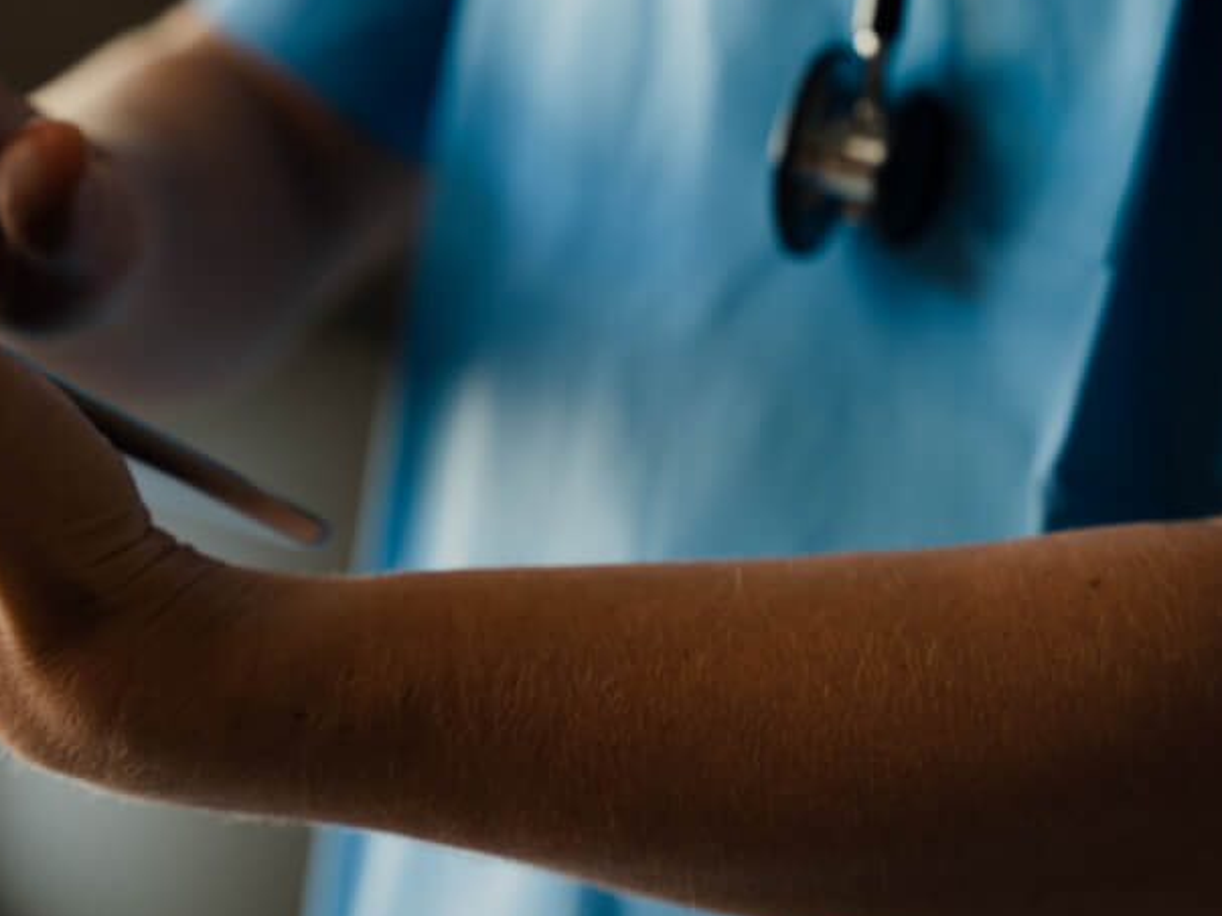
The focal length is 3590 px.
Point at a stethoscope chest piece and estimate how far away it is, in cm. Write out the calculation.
Position in the image: (856, 155)
Opposite edges: (811, 252), (880, 65)
Apparent size = sqrt((880 - 811)^2 + (252 - 65)^2) = 199 px
Physical size: about 4.6 cm
Depth = focal length * physical size / apparent size = 3590 * 4.6 / 199 = 83.0 cm
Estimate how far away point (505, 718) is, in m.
0.693
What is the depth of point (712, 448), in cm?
87.6
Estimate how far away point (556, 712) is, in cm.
69.3
